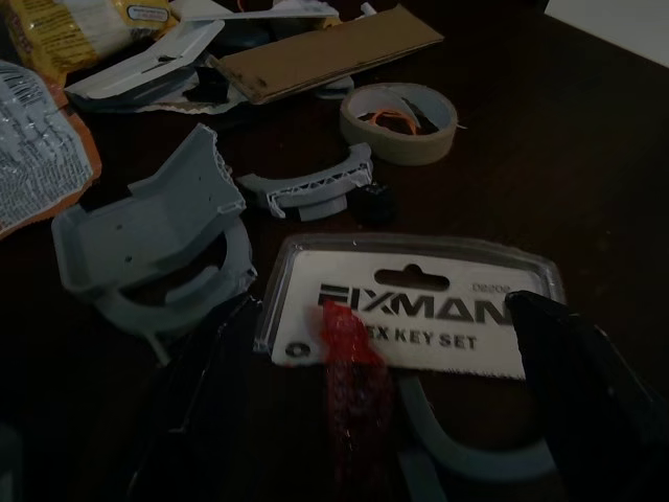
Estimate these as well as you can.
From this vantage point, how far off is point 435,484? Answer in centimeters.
13.2 centimeters
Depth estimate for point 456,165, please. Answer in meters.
0.215 meters
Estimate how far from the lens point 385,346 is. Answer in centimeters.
16.0 centimeters
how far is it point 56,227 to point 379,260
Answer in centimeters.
13.6 centimeters
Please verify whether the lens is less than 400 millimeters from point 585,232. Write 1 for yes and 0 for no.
1
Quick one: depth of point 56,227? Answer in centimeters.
17.5 centimeters
